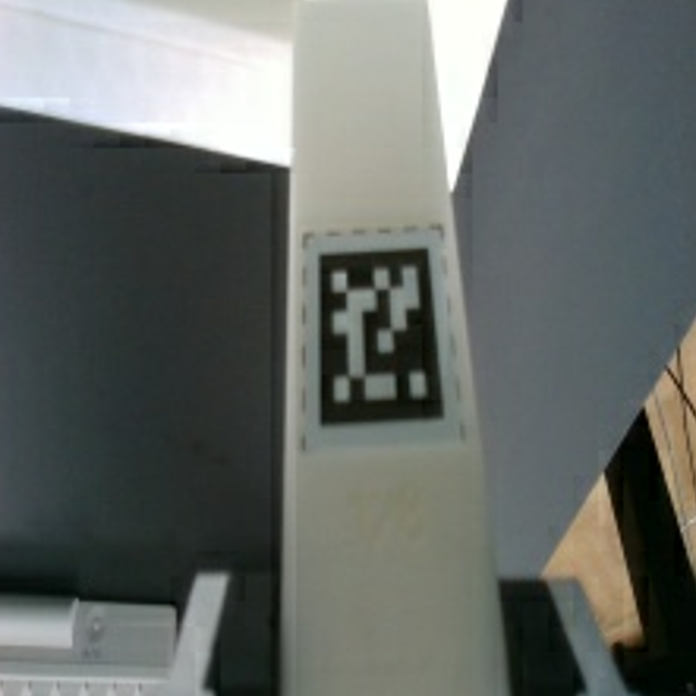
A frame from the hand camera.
Along the viewing direction, how far away is point (266,351)?
Options: 12.3 cm | 25.8 cm
25.8 cm
What's the range from the camera to point (146,184)?
Options: 20.7 cm | 9.5 cm | 4.3 cm
20.7 cm
Determine whether point (212,83) is positioned at a distance of less than 8 cm from the camera.
Options: Yes | No
No
Identify the one closer to the camera: point (587,470) or point (256,259).
Options: point (256,259) | point (587,470)
point (256,259)
Distance from point (146,184) to point (74,105)?
Options: 5.0 cm | 2.2 cm | 3.3 cm
5.0 cm
dist point (587,470) to point (266,351)?
Options: 10.5 cm | 22.4 cm
22.4 cm
Tell me the distance between point (256,259) and point (212,83).
Options: 7.7 cm | 26.6 cm | 4.2 cm | 14.3 cm
7.7 cm
